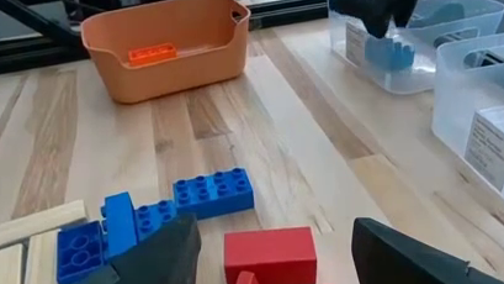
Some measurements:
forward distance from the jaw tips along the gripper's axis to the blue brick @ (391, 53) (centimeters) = 37.0
